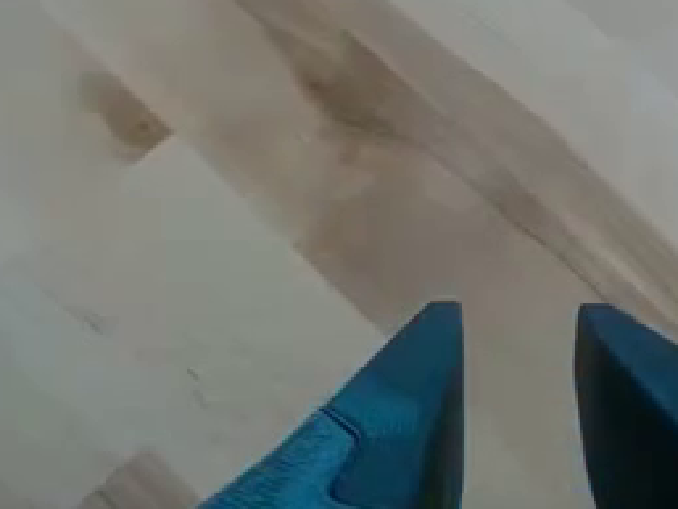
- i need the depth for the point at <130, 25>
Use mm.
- 191mm.
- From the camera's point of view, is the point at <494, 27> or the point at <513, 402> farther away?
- The point at <494, 27>.
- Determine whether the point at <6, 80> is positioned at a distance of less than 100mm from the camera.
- Nope.
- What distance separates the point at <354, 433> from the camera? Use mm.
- 72mm.
